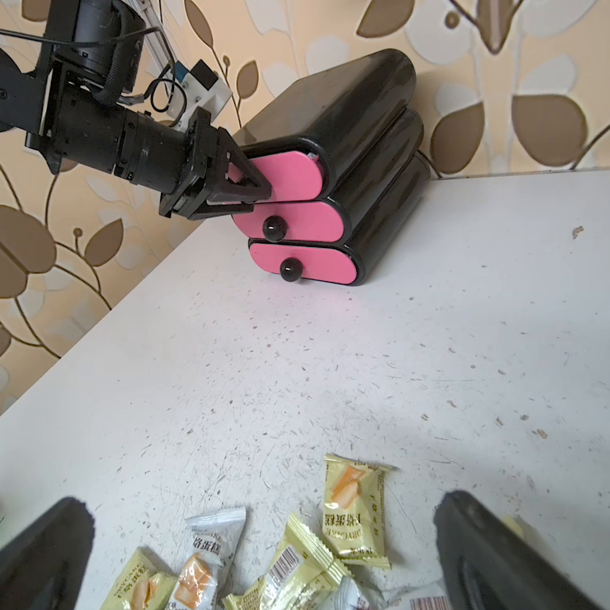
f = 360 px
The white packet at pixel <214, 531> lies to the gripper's left.
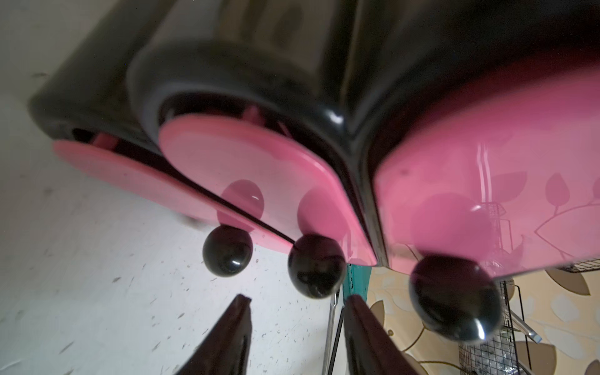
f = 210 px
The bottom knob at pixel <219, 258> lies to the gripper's left.
